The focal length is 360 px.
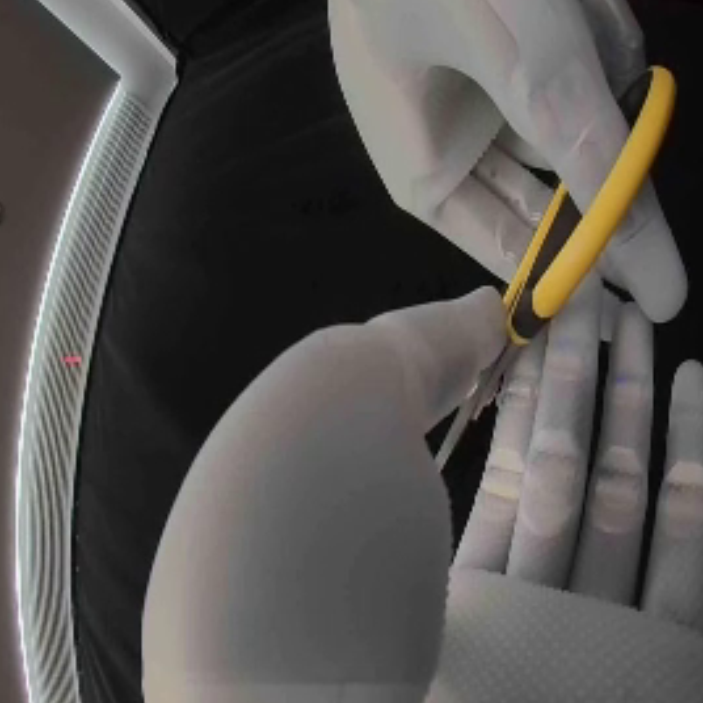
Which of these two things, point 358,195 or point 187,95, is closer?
point 358,195

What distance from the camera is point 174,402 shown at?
81.9 cm

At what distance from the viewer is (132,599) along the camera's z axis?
30.60 inches

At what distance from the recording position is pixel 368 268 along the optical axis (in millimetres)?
624

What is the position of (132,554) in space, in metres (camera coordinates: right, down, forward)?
(-0.596, 0.398, 0.804)

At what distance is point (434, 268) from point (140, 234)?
101.7 cm

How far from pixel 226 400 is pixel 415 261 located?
0.44m

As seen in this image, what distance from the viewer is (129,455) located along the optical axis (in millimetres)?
875

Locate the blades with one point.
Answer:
[462, 418]

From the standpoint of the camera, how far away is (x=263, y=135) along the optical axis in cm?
89.1

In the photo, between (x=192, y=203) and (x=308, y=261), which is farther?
(x=192, y=203)

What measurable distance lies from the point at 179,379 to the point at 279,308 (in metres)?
0.32

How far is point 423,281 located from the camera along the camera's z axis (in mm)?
564

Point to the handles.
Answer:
[594, 224]

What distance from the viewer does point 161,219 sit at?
105.1 cm

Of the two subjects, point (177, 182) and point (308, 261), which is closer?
point (308, 261)

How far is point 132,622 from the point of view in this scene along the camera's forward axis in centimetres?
76.3

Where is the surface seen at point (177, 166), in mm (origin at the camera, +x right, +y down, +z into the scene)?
(-590, -488, 1090)

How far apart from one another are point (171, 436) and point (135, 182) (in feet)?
2.79
